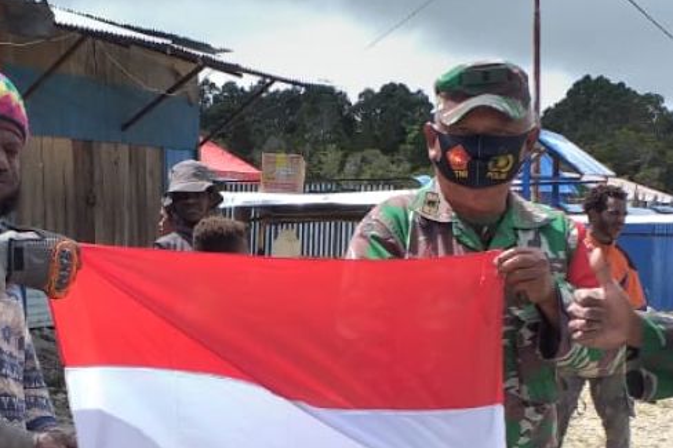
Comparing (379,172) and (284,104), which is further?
(284,104)

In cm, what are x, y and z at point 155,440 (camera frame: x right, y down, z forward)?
(-52, 62, 319)

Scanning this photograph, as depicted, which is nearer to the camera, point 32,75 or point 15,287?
point 15,287

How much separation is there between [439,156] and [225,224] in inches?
94.6

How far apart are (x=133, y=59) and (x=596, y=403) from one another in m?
7.88

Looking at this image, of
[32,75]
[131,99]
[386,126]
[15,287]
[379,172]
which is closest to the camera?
[15,287]

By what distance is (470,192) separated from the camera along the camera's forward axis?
3143mm

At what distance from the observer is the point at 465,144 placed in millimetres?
3047

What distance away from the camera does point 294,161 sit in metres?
20.9

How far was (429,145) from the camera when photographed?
3.16 m

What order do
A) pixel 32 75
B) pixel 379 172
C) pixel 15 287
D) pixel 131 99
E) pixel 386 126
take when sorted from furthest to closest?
pixel 386 126
pixel 379 172
pixel 131 99
pixel 32 75
pixel 15 287

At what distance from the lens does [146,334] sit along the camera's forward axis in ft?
10.8

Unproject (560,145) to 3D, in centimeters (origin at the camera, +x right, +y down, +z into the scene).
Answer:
(414, -143, 2183)

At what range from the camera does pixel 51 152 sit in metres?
12.4

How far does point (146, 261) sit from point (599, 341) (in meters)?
1.32

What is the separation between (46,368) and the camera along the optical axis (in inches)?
450

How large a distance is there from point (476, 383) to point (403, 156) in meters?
44.4

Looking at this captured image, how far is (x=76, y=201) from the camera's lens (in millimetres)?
12967

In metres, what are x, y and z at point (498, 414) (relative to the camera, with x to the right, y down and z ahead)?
(0.42, 0.49, 2.93)

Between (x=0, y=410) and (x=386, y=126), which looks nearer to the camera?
(x=0, y=410)

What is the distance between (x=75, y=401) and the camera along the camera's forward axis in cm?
325

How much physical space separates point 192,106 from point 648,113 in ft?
206

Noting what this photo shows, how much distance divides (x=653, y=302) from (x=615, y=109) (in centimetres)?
5665
